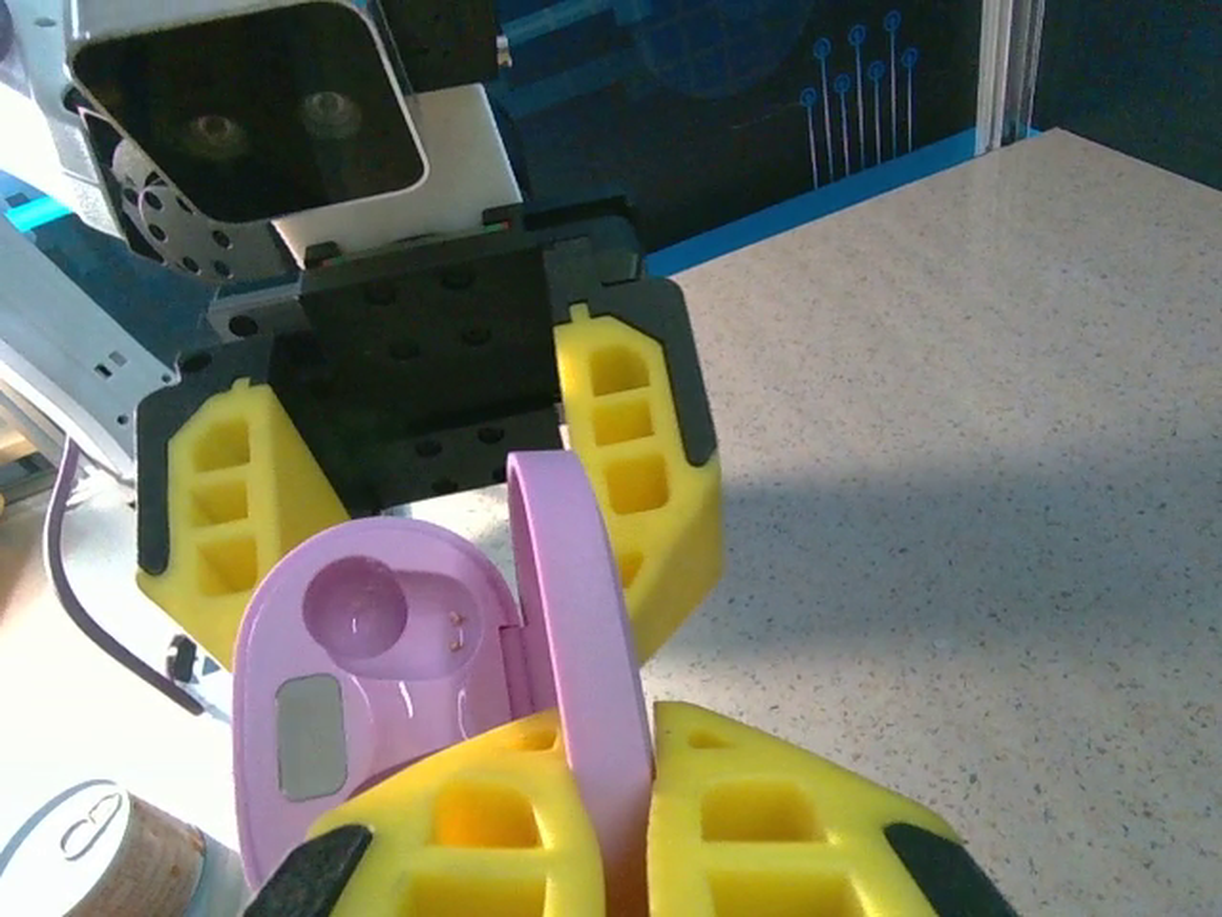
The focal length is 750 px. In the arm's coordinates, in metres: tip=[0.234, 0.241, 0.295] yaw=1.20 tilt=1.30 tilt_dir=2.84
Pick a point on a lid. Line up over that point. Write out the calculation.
Lid: at (65, 845)
Going straight down, the gripper lands at: (624, 743)
Error right in the picture ~ -0.343 m
Error up in the picture ~ 0.102 m, after correcting for the viewing angle (in raw pixels, the point is below the landing spot)
Picture right, in the arm's axes = (cos(yaw), sin(yaw)) = (cos(1.20), sin(1.20)) = (0.362, 0.932)
Picture up, in the arm's axes = (-sin(yaw), cos(yaw)) = (-0.932, 0.362)
Move = error right * picture right + error up * picture up = -0.343 * (0.362, 0.932) + 0.102 * (-0.932, 0.362) = (-0.219, -0.283) m
Goal = tip + move = (0.234, 0.241) + (-0.219, -0.283) = (0.015, -0.042) m
Length of the move = sqrt((-0.219)**2 + (-0.283)**2) = 0.358 m
Lined up to begin with (within 0.02 m)? 0.358 >= 0.02, so no
